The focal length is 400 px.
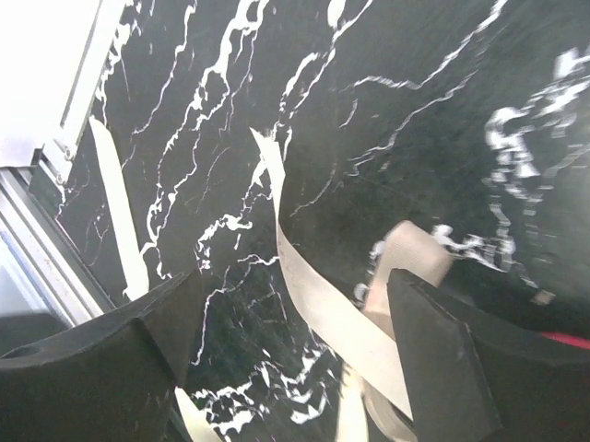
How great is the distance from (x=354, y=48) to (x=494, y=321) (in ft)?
0.503

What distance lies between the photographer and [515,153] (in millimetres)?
167

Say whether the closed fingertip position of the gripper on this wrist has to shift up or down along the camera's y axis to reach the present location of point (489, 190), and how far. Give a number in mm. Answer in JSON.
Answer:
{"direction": "up", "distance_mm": 33}

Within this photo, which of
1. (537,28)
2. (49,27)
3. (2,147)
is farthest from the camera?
(2,147)

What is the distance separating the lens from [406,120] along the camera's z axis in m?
0.189

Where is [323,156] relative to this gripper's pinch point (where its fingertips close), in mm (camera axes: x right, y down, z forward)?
(21, -54, 66)

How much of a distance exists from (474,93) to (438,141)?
25 mm

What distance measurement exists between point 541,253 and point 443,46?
10.0cm

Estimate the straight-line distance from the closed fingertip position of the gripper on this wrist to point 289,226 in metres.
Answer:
0.085

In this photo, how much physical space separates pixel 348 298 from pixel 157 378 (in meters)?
0.135

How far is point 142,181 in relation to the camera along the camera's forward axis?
0.968 ft

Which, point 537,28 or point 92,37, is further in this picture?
point 92,37

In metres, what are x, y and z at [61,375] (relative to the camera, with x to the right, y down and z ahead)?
(-0.036, 0.024, 0.061)

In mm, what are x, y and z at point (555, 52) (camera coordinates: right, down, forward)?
(103, -67, 155)

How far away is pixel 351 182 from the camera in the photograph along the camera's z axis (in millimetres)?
209

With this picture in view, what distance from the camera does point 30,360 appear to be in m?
0.064

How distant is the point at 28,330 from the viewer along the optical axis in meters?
0.151

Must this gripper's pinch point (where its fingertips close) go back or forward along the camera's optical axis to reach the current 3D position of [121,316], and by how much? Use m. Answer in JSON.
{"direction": "back", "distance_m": 0.052}

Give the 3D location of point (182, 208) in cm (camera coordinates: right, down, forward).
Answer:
(-7.7, -0.9, 27.7)

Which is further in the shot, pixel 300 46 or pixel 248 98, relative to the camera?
pixel 248 98

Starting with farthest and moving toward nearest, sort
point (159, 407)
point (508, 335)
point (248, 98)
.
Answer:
point (248, 98)
point (159, 407)
point (508, 335)

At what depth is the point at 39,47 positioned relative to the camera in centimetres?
36.4

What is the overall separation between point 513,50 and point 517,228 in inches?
2.93

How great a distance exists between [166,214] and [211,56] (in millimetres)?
112

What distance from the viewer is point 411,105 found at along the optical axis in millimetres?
187

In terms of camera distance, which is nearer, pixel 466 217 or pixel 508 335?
pixel 508 335

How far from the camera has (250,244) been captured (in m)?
0.250
